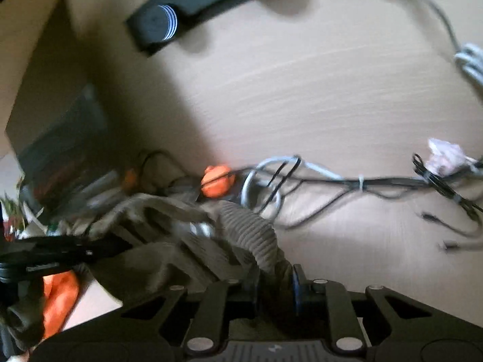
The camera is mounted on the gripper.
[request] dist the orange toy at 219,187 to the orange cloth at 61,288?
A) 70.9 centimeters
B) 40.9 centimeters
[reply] B
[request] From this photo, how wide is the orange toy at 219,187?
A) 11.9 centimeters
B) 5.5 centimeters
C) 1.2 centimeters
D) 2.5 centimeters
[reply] B
